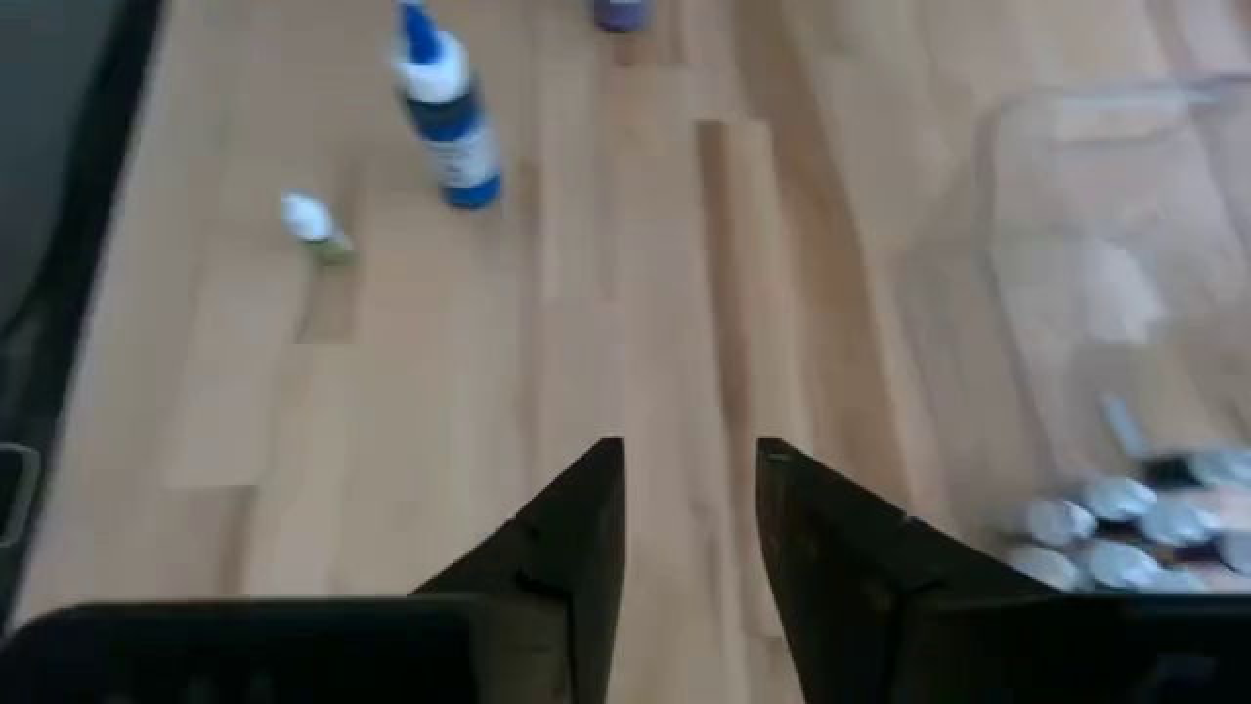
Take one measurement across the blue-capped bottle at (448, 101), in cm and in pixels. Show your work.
Actual span ≈ 3.2 cm
Edge pixels: (409, 115), (477, 92)
Span in pixels = √((477 − 409)² + (115 − 92)²) = 72 px
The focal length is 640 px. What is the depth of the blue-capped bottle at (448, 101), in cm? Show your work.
Depth = focal length × actual span / span in pixels = 640 × 3.2 / 72 = 28.4 cm
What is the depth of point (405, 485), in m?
0.297
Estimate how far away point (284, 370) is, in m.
0.313
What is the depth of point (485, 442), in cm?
30.6
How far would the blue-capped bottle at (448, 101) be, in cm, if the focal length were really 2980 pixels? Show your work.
Depth = focal length × actual span / span in pixels = 2980 × 3.2 / 72 = 132.4 cm
